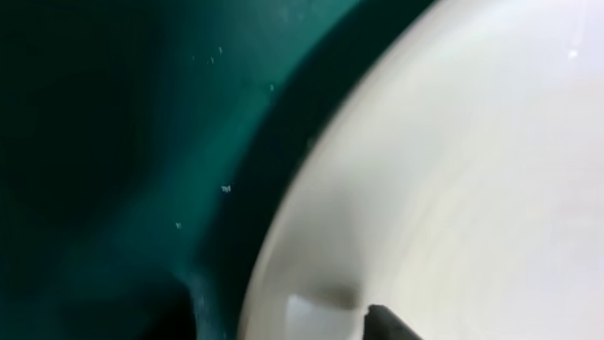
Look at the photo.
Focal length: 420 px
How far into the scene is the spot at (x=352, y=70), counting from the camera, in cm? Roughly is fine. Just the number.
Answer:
9
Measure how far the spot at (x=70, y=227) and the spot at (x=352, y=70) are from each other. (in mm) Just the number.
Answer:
62
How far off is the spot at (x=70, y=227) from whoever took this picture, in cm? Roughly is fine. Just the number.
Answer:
8
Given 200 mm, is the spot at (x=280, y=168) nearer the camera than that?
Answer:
yes
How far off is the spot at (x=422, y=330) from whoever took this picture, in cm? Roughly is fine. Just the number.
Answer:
12
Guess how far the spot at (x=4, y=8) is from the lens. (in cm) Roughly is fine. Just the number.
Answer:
6
